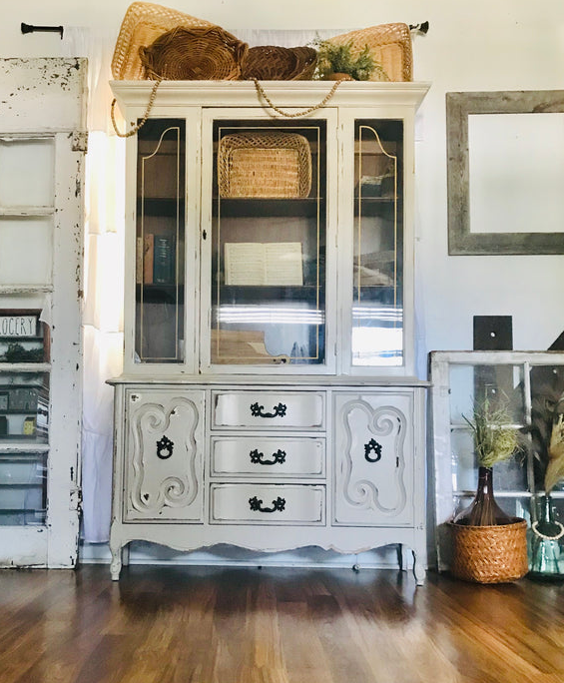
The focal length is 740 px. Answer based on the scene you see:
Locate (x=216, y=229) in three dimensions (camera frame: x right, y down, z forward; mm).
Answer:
(-245, -418, 2762)

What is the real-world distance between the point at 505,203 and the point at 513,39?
0.70m

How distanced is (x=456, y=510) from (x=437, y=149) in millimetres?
1497

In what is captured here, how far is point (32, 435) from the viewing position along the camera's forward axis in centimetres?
299

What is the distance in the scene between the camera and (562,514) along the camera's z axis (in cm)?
297

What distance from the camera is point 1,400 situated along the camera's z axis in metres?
3.01

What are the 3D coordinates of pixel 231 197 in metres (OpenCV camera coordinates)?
(-0.19, -0.54, 2.78)

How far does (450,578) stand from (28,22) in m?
2.83

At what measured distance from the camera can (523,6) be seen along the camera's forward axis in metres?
3.15

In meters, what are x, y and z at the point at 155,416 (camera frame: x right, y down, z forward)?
(-0.45, 0.27, 2.66)

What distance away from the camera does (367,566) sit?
2.94 metres

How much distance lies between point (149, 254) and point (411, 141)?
1.07 m

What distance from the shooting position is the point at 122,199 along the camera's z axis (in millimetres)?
3050

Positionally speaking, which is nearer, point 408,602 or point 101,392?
point 408,602

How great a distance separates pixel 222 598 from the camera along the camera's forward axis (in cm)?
241

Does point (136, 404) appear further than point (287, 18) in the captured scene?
No

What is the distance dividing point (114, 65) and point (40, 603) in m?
1.99

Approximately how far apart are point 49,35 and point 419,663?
278 centimetres

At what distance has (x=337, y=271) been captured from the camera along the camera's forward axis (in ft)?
8.96

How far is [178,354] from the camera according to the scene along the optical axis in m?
2.72
